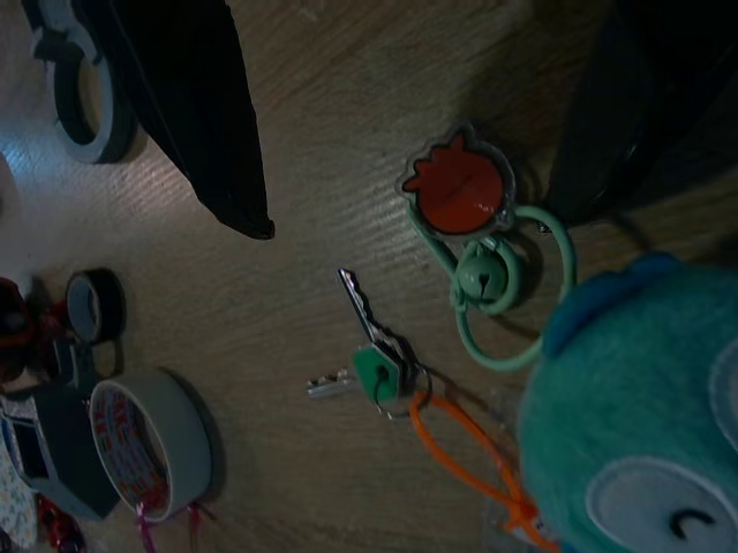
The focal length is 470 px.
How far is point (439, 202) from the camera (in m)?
0.134
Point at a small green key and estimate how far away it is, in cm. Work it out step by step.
Location: (375, 368)
Opposite edges: (368, 347), (390, 399)
Span in pixels = sqrt((390 - 368)^2 + (399 - 347)^2) = 56 px
Physical span: about 1.9 cm
Depth = focal length * physical span / span in pixels = 470 * 1.9 / 56 = 15.9 cm
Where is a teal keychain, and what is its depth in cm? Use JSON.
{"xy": [457, 189], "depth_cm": 13.0}
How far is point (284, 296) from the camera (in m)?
0.187
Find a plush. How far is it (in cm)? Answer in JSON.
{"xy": [629, 423], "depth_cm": 7.9}
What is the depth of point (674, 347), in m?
0.077
